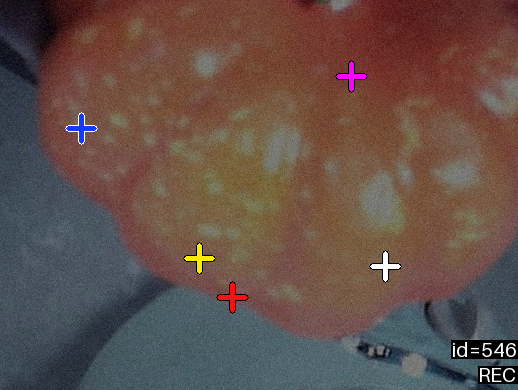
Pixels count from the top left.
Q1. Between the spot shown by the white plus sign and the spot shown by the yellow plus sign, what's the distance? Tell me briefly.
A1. Roughly 0.024 metres.

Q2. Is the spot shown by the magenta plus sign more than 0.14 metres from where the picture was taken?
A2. no

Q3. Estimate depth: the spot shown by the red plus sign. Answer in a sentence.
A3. I'd say 0.111 metres.

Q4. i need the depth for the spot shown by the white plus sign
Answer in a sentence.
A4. It's about 0.098 metres away.

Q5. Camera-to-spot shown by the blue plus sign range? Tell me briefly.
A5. 0.100 metres from the camera.

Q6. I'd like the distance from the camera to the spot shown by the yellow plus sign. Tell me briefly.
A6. Estimated at 0.102 metres.

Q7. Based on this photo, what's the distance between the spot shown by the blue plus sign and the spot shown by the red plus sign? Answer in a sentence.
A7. The distance is about 0.031 metres.

